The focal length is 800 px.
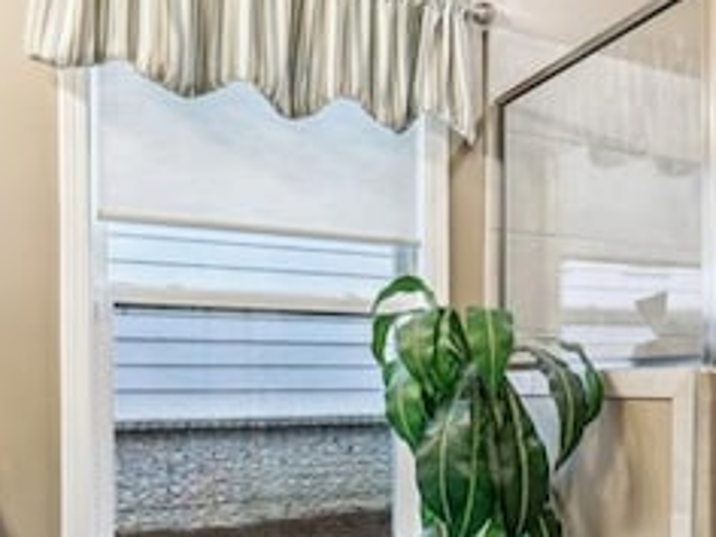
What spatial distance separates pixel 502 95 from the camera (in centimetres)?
251

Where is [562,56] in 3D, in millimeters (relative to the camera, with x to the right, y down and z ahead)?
(640, -631, 2469)

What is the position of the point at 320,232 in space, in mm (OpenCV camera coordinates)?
(-88, -88, 2331)

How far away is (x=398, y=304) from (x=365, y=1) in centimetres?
84

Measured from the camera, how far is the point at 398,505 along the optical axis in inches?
92.3

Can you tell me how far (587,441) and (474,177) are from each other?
931 millimetres

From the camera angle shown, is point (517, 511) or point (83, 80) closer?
point (517, 511)

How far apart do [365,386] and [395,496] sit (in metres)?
0.35

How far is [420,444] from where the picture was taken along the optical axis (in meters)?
1.85

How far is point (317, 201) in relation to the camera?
2342 mm

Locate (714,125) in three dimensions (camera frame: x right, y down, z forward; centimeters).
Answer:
(84, -33, 181)

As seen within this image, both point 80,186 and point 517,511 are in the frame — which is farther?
point 80,186

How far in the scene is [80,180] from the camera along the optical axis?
212 centimetres

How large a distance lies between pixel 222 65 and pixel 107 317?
2.30 ft

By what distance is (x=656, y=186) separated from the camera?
206cm

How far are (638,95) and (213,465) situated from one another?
154 centimetres

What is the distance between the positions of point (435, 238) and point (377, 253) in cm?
18

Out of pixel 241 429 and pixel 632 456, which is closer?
pixel 632 456

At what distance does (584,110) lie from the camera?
2325mm

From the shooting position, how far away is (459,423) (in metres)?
1.79

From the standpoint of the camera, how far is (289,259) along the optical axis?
7.67 ft
